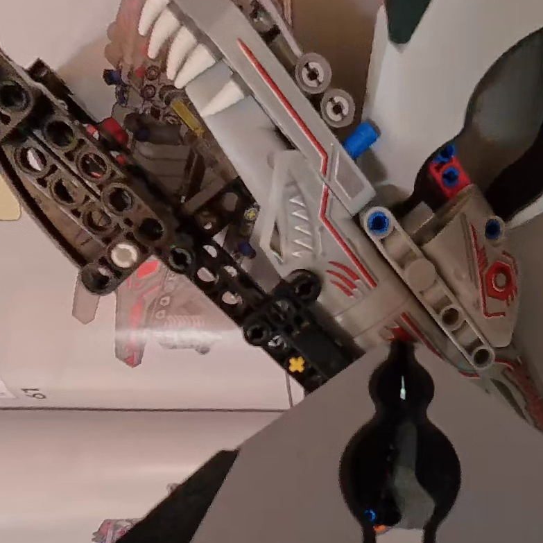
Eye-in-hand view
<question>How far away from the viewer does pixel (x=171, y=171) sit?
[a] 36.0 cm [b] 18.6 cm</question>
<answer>[b] 18.6 cm</answer>
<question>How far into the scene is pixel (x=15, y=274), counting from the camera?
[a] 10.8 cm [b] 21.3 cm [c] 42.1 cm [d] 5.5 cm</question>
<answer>[b] 21.3 cm</answer>
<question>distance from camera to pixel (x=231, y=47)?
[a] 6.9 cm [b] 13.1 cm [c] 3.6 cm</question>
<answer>[b] 13.1 cm</answer>
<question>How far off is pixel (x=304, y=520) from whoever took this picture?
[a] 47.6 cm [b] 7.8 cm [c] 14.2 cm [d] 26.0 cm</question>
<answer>[b] 7.8 cm</answer>
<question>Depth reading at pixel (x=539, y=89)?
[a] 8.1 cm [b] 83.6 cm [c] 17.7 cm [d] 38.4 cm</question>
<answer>[c] 17.7 cm</answer>
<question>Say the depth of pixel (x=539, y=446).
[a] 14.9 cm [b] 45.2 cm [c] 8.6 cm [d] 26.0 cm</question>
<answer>[c] 8.6 cm</answer>
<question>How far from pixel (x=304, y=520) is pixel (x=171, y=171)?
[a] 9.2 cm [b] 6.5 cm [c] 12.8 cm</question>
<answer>[c] 12.8 cm</answer>
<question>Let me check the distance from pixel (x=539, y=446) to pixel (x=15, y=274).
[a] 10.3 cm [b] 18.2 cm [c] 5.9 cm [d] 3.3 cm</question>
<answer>[b] 18.2 cm</answer>
